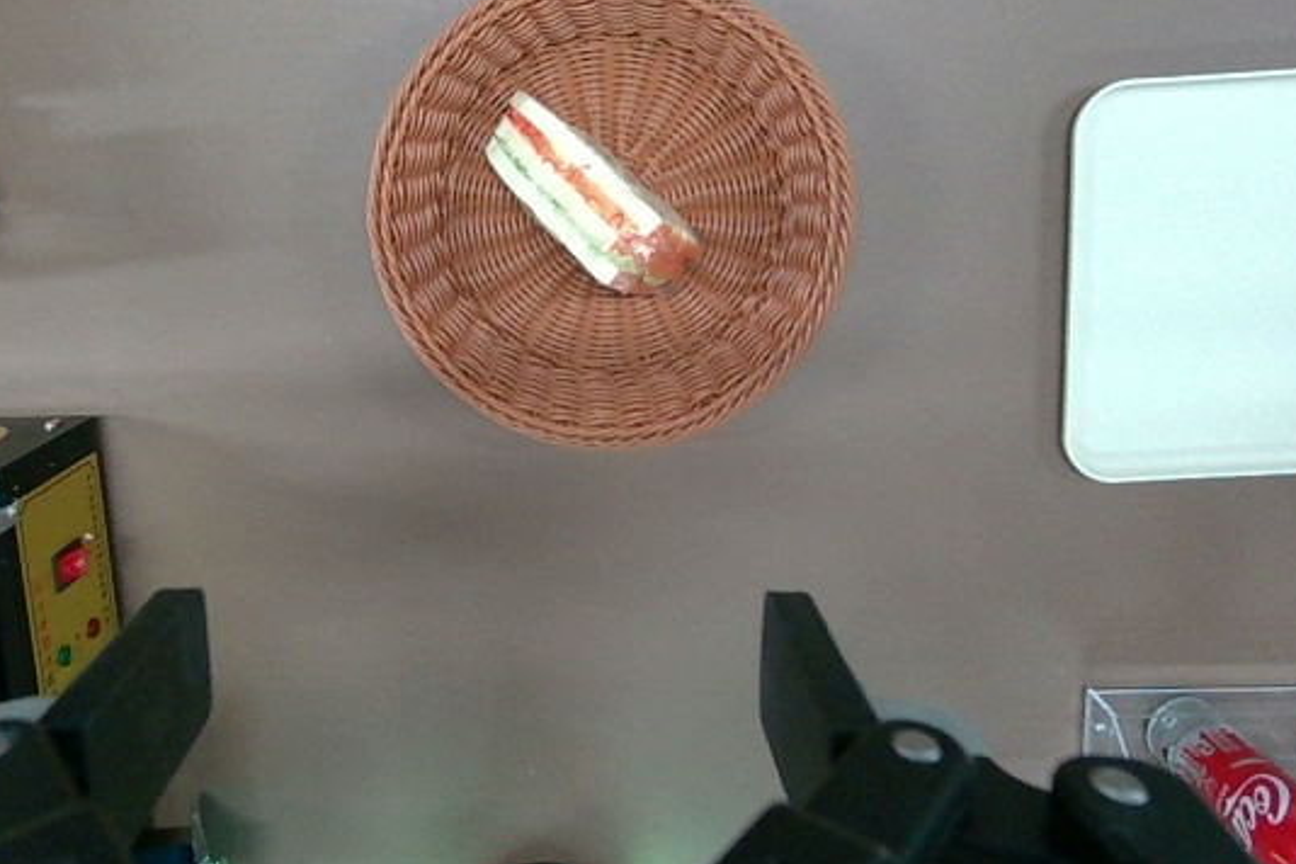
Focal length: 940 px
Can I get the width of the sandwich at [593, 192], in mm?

~53 mm

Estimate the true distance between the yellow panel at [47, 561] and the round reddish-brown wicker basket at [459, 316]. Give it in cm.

~30.2 cm

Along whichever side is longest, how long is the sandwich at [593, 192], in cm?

~14.5 cm

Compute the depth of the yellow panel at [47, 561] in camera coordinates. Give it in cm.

~59.1 cm

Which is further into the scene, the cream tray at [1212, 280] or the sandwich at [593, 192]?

The cream tray

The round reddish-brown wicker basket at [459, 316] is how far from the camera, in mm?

~614 mm

